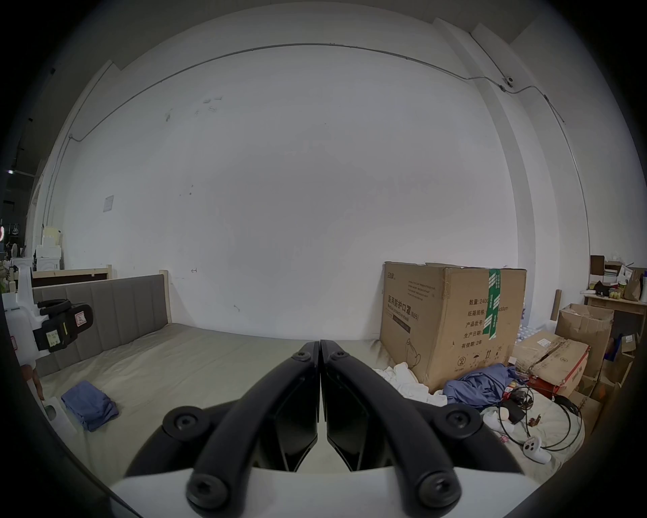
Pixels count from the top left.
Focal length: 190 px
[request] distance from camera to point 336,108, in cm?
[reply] Approx. 112.6 cm
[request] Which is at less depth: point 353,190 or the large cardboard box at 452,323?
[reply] The large cardboard box at 452,323
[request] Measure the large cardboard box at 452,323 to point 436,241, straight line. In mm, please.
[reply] Approx. 766 mm
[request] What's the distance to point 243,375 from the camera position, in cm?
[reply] Approx. 66.9 cm
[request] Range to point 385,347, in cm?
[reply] Approx. 101.5 cm
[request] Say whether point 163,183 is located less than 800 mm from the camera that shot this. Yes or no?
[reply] No
